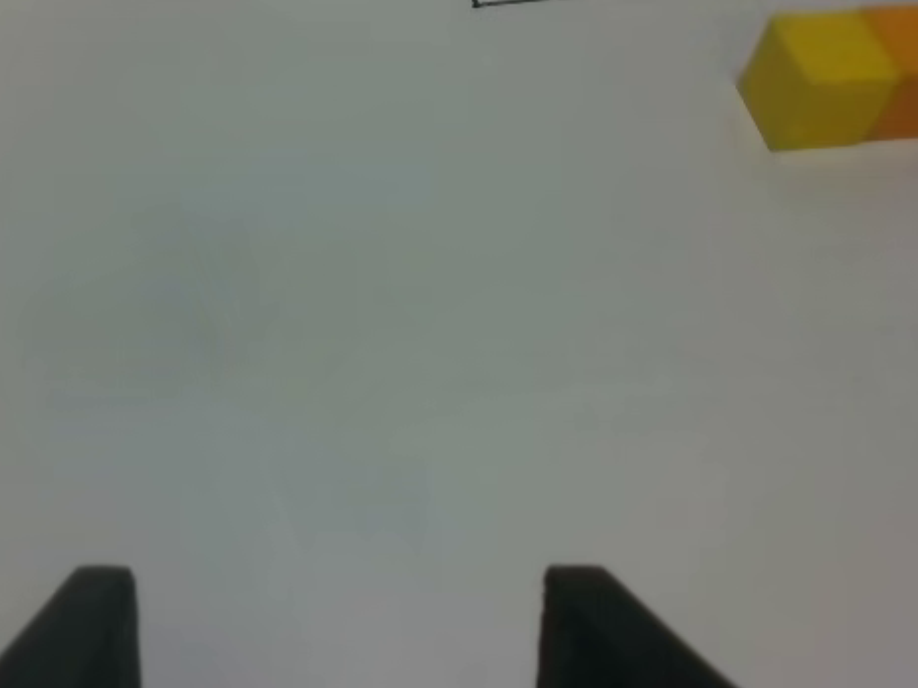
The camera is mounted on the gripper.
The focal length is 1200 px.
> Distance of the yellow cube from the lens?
approximately 18.7 inches
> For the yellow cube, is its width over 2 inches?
yes
